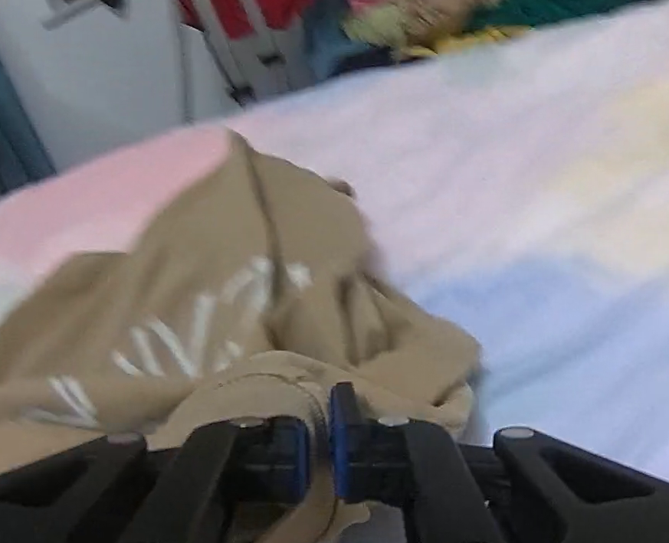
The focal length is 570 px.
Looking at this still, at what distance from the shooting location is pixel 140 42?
1.569 metres

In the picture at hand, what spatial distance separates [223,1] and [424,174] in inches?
39.37

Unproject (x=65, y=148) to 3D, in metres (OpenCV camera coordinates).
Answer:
(-0.921, -0.423, 1.771)

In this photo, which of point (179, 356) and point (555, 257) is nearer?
point (179, 356)

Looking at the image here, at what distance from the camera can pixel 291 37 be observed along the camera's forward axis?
129.4 centimetres

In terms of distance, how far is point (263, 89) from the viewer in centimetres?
123.4

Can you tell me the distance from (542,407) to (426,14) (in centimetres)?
104.1

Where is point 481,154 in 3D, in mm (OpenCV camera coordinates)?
(110, -87, 408)

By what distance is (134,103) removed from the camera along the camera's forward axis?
168.0 cm

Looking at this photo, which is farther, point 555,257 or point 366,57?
point 366,57

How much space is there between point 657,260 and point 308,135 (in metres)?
0.341

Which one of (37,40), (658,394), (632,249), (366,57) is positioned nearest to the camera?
(658,394)

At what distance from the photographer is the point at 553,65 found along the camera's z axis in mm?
471

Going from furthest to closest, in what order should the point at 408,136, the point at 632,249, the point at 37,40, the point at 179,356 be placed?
the point at 37,40 → the point at 408,136 → the point at 632,249 → the point at 179,356

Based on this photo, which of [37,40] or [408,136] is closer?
[408,136]

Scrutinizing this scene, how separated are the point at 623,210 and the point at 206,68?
4.975 ft

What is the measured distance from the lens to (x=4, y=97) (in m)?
1.596

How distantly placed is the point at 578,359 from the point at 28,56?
74.57 inches

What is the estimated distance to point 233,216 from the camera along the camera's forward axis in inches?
12.07

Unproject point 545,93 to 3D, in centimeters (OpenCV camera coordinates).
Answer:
(17.9, -15.0, 44.3)

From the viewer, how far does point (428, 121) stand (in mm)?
466

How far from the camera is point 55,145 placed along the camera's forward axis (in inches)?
69.38

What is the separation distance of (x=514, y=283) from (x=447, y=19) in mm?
928
